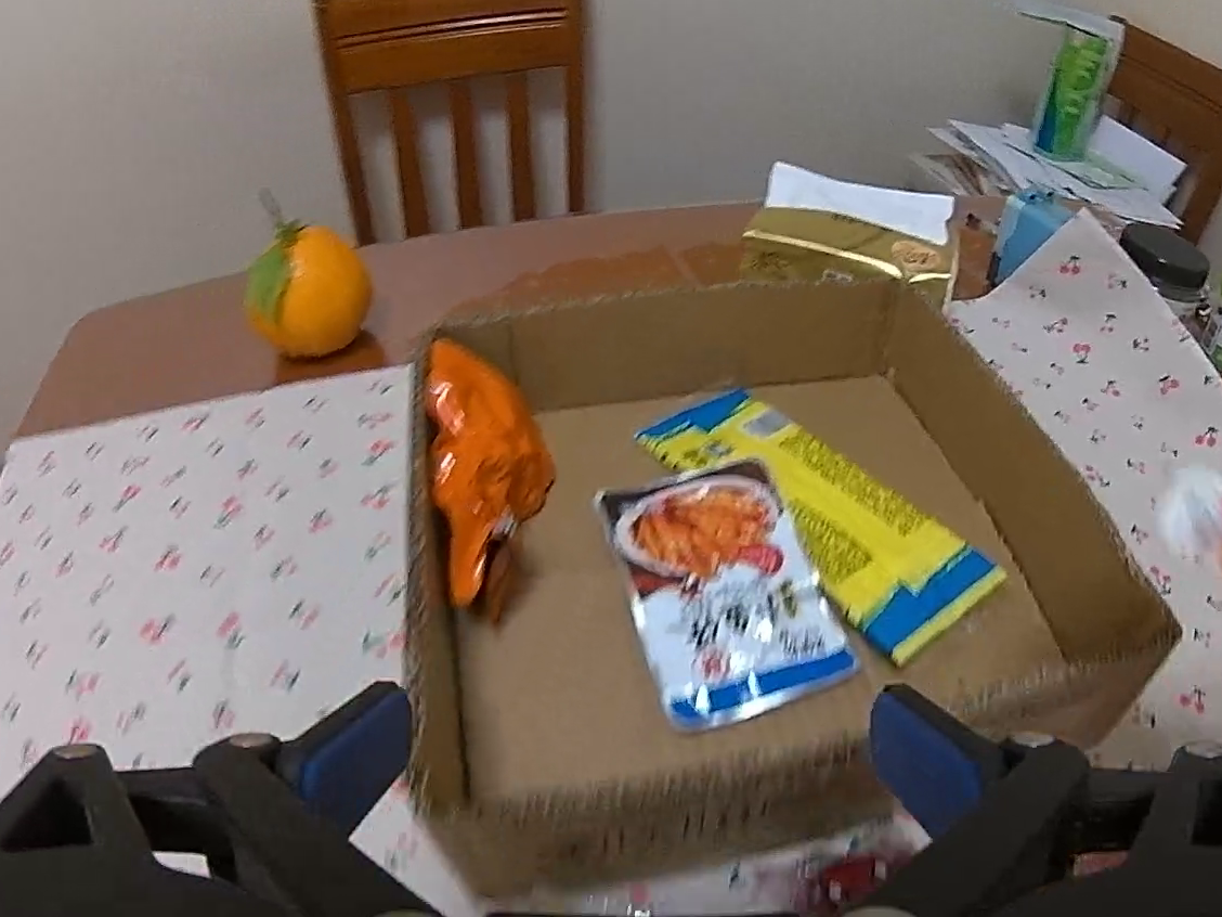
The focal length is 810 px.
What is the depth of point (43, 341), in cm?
112.5
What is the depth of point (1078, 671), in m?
0.217
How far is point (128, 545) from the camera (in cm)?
35.3
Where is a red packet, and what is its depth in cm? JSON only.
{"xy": [841, 874], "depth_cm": 23.5}
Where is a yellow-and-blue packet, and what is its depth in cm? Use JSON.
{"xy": [856, 533], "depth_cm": 32.4}
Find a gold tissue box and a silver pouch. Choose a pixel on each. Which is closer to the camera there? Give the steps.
Gold tissue box: pixel (853, 245), depth ≈ 45.4 cm
Silver pouch: pixel (727, 597), depth ≈ 30.4 cm
Depths: 30.4 < 45.4
Closer to the camera: silver pouch
